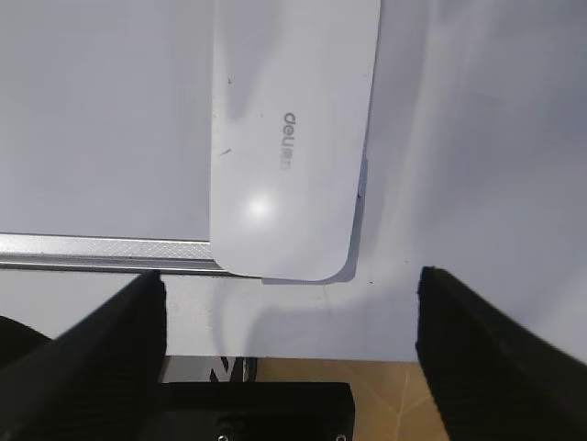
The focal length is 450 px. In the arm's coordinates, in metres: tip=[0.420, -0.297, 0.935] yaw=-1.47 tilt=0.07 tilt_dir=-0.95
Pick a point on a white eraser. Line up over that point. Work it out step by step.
White eraser: at (289, 138)
Where the gripper would land: (277, 196)
Offset right in the picture ~ 0.006 m
Offset up in the picture ~ 0.025 m
Picture right, in the arm's axes = (cos(yaw), sin(yaw)) = (cos(-1.47), sin(-1.47)) = (0.101, -0.995)
Picture up, in the arm's axes = (-sin(yaw), cos(yaw)) = (0.995, 0.101)
Move = offset right * picture right + offset up * picture up = 0.006 * (0.101, -0.995) + 0.025 * (0.995, 0.101) = (0.025, -0.003) m
Target = tip + move = (0.420, -0.297) + (0.025, -0.003) = (0.445, -0.300) m
Distance to move = sqrt(0.025**2 + (-0.003)**2) = 0.025 m
Lined up to begin with (within 0.02 m)? 0.025 >= 0.02, so no
